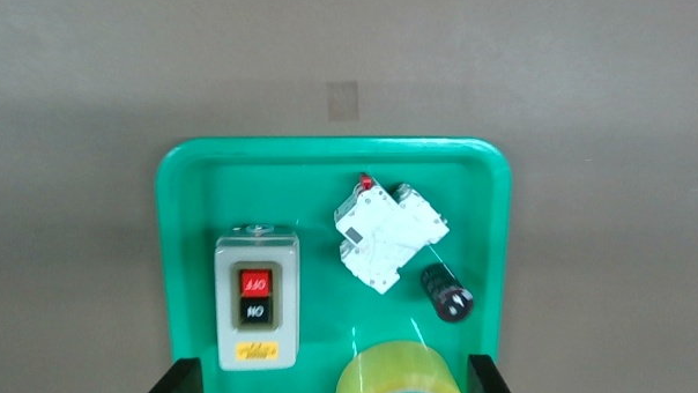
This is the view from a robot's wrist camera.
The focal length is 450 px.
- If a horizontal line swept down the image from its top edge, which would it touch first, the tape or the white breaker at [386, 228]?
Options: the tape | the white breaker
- the white breaker
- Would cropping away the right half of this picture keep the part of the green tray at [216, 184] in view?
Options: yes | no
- yes
